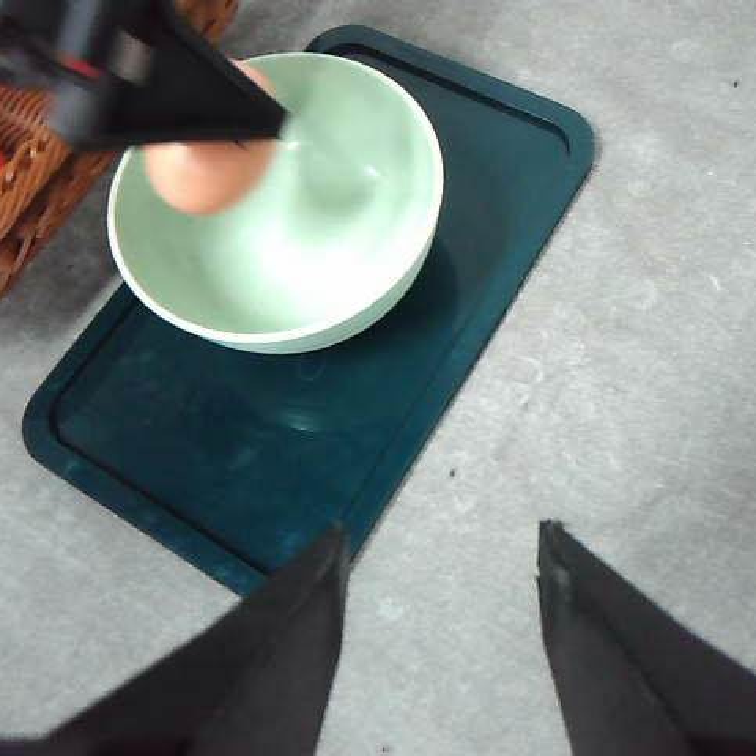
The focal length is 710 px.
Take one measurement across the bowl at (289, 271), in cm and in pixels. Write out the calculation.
Physical span ≈ 13.0 cm
Edges: (152, 310), (421, 109)
Span in the image = √((421 - 152)² + (310 - 109)²) = 336 px
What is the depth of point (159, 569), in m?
0.297
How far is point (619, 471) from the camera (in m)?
0.295
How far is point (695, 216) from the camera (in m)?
0.332
